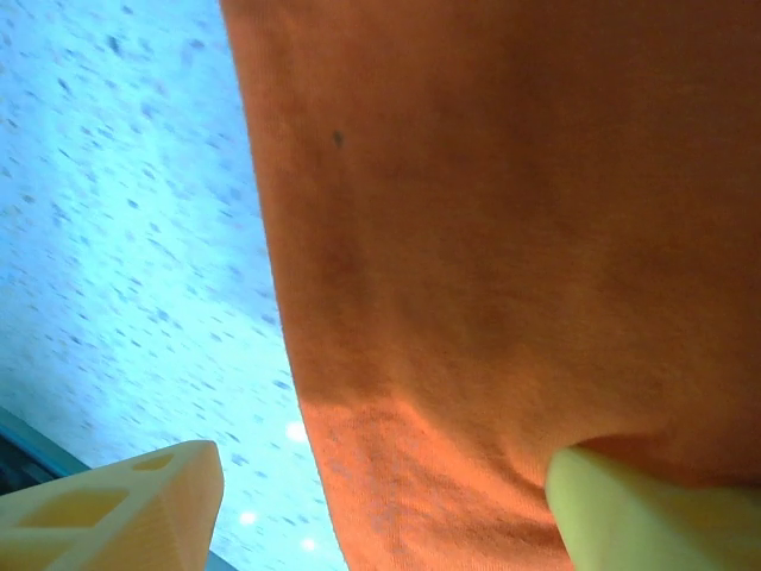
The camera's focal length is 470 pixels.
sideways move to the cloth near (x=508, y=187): Right: 2 centimeters
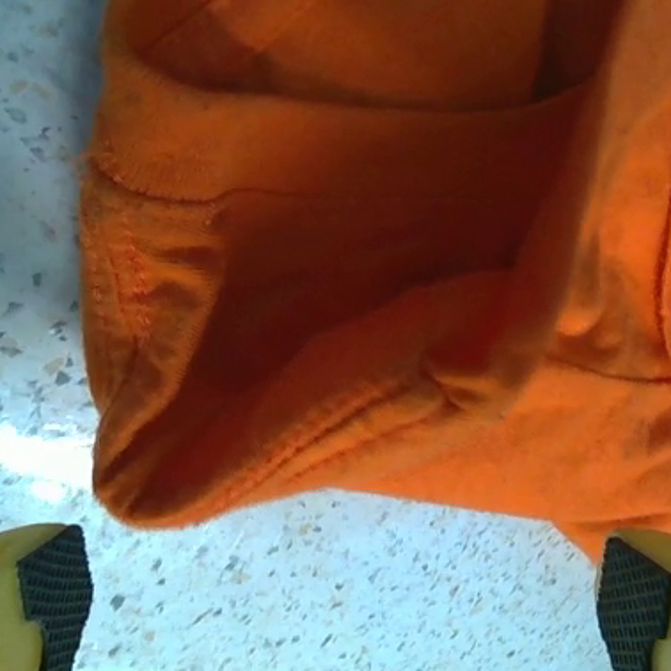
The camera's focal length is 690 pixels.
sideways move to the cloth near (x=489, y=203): Right: 3 centimeters
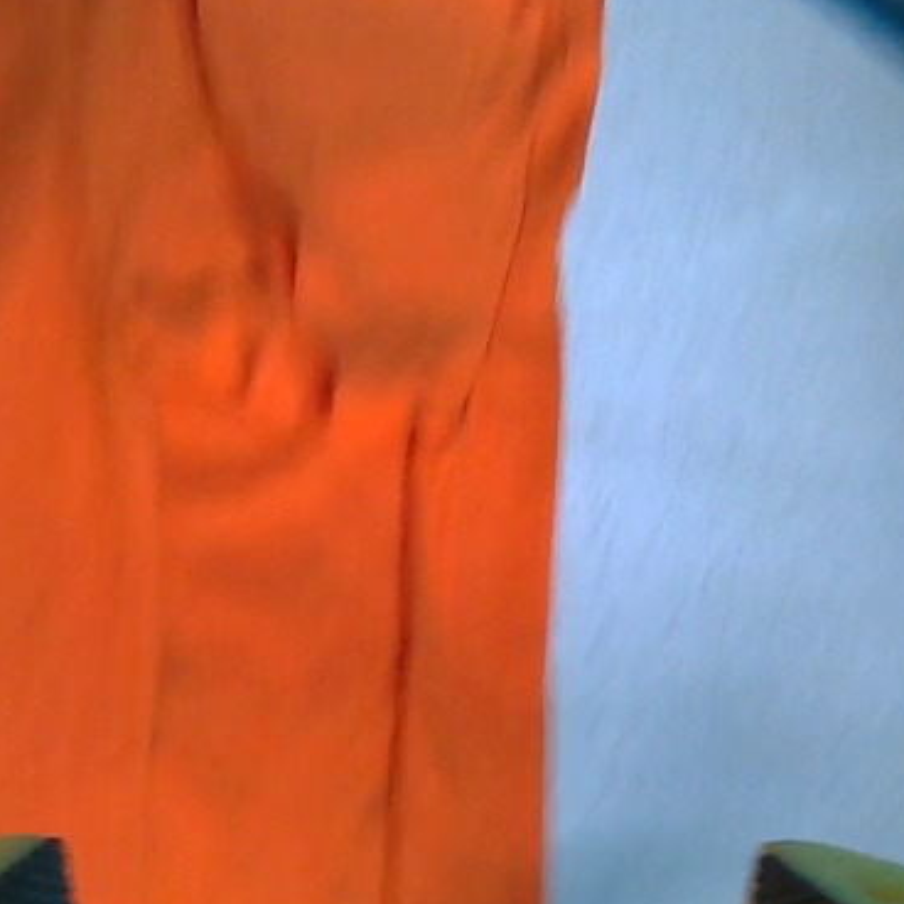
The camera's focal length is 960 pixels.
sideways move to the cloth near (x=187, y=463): Left: 7 centimeters
